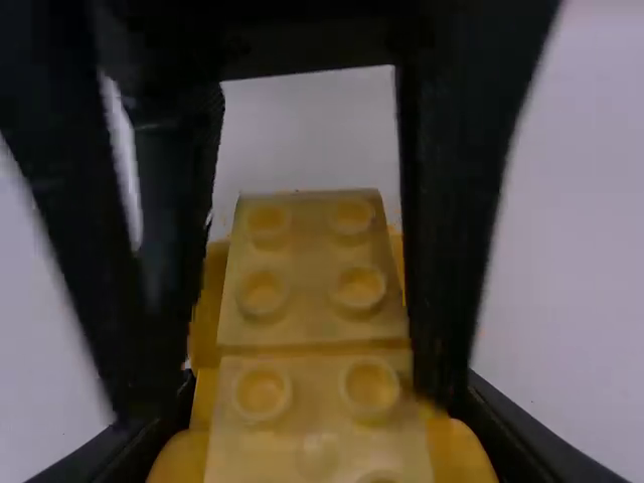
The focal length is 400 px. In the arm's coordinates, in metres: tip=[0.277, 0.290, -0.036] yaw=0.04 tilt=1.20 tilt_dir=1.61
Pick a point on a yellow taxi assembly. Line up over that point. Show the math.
Yellow taxi assembly: pixel (313, 303)
Going straight down, the gripper lands at: (326, 390)
Error right in the picture ≈ -0.002 m
Error up in the picture ≈ 0.000 m
Picture right, in the arm's axes = (cos(yaw), sin(yaw)) = (cos(0.04), sin(0.04)) = (0.999, 0.040)
Picture up, in the arm's axes = (-sin(yaw), cos(yaw)) = (-0.040, 0.999)
Move = error right × picture right + error up × picture up = -0.002 × (0.999, 0.040) + 0.000 × (-0.040, 0.999) = (-0.002, 0.000) m
New position = tip + move = (0.277, 0.290) + (-0.002, 0.000) = (0.275, 0.290) m
Distance to move = √((-0.002)² + 0.000²) = 0.002 m
Lined up before the move (within 0.02 m)? 0.002 < 0.02, so yes
